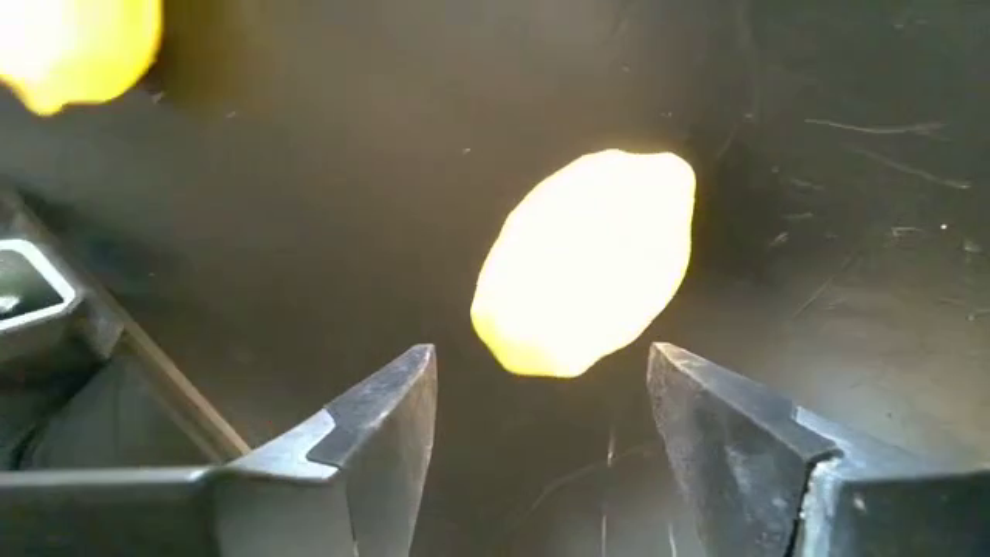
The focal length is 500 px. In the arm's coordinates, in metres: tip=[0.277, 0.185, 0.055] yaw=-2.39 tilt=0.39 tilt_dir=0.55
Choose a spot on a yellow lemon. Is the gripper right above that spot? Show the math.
Yellow lemon: at (583, 265)
Spot straight below the gripper: (578, 326)
Offset right in the image ≈ 0.000 m
Offset up in the image ≈ 0.015 m
Image right, in the arm's axes = (cos(yaw), sin(yaw)) = (cos(-2.39), sin(-2.39)) = (-0.731, -0.683)
Image up, in the arm's axes = (-sin(yaw), cos(yaw)) = (0.683, -0.731)
Move = offset right · image right + offset up · image up = 0.000 · (-0.731, -0.683) + 0.015 · (0.683, -0.731) = (0.010, -0.011) m
Target = tip + move = (0.277, 0.185) + (0.010, -0.011) = (0.287, 0.174) m
Distance to move = √(0.010² + (-0.011)²) = 0.015 m
Lined up (within 0.02 m)? 0.015 < 0.02, so yes
